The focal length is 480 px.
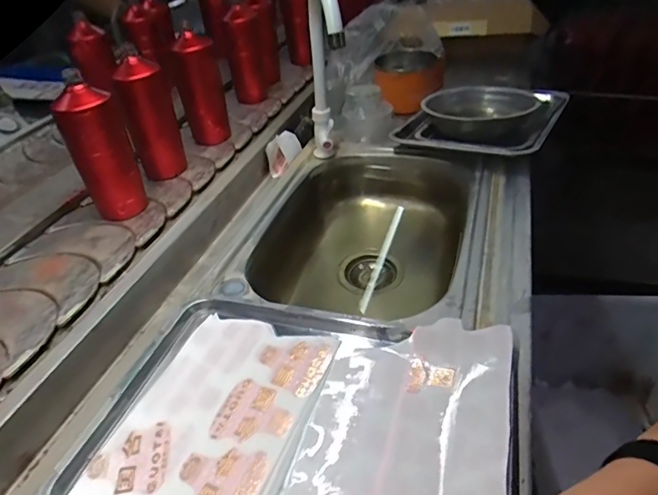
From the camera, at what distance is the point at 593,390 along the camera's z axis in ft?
3.984

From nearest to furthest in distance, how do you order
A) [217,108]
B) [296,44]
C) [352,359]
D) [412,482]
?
[412,482] → [352,359] → [217,108] → [296,44]

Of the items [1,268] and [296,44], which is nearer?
[1,268]

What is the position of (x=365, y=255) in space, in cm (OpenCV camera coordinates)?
(6.2, 1.3, 80.6)

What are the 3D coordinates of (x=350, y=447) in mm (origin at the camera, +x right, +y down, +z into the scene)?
(20, 183, 437)

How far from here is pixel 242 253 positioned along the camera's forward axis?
693 mm

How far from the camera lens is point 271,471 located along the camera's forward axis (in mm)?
425

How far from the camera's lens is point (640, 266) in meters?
1.456

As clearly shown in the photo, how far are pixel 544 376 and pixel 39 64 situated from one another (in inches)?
71.99

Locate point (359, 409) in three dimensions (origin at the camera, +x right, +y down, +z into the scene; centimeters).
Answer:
(3.0, 15.8, 46.6)

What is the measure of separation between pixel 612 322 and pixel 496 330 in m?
0.805

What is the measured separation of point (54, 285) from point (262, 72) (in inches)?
26.63

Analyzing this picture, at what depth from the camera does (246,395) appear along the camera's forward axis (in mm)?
491

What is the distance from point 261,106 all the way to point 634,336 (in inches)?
39.74

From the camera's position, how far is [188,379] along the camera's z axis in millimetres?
512

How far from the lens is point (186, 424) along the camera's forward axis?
0.467 m

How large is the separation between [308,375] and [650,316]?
3.099 ft

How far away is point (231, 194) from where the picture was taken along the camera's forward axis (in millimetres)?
801

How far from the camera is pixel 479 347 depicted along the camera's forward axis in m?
0.498

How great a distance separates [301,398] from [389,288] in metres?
0.301

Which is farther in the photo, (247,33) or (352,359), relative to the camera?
(247,33)

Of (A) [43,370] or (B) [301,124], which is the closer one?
(A) [43,370]

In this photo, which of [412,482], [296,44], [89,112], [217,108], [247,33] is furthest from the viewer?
[296,44]
